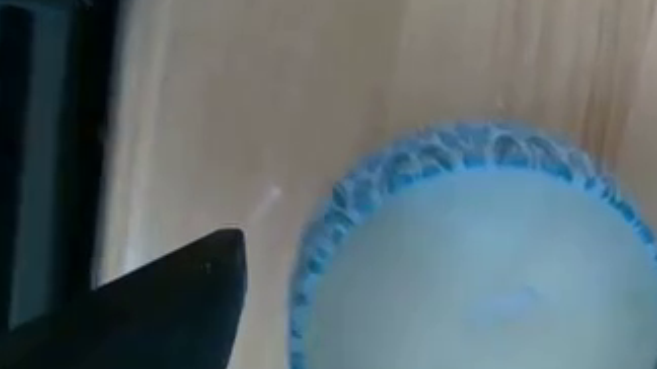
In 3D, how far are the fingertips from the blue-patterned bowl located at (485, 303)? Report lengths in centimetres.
1.0 centimetres, roughly.

